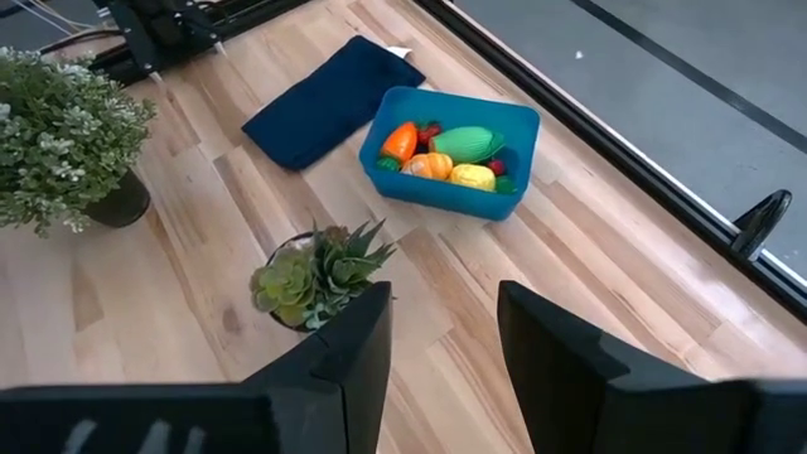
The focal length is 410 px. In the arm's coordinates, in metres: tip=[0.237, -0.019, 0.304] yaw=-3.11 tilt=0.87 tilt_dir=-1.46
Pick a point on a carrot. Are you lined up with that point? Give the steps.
Carrot: at (401, 140)
Going straight down, the gripper lands at: (456, 411)
Error right in the picture ≈ -0.051 m
Error up in the picture ≈ 0.300 m
Picture right, in the arm's axes = (cos(yaw), sin(yaw)) = (cos(-3.11), sin(-3.11)) = (-1.000, -0.032)
Picture up, in the arm's axes = (-sin(yaw), cos(yaw)) = (0.032, -1.000)
Move = error right · picture right + error up · picture up = -0.051 · (-1.000, -0.032) + 0.300 · (0.032, -1.000) = (0.061, -0.298) m
New position = tip + move = (0.237, -0.019) + (0.061, -0.298) = (0.298, -0.317) m
Distance to move = √(0.061² + (-0.298)²) = 0.304 m
Lined up (within 0.02 m)? 0.304 ≥ 0.02, so no
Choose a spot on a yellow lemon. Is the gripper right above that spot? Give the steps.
Yellow lemon: at (476, 178)
Going straight down, the gripper lands at: (456, 411)
Error right in the picture ≈ 0.033 m
Error up in the picture ≈ 0.232 m
Picture right, in the arm's axes = (cos(yaw), sin(yaw)) = (cos(-3.11), sin(-3.11)) = (-1.000, -0.032)
Picture up, in the arm's axes = (-sin(yaw), cos(yaw)) = (0.032, -1.000)
Move = error right · picture right + error up · picture up = 0.033 · (-1.000, -0.032) + 0.232 · (0.032, -1.000) = (-0.026, -0.233) m
New position = tip + move = (0.237, -0.019) + (-0.026, -0.233) = (0.211, -0.252) m
Distance to move = √((-0.026)² + (-0.233)²) = 0.234 m
Lined up (within 0.02 m)? 0.234 ≥ 0.02, so no
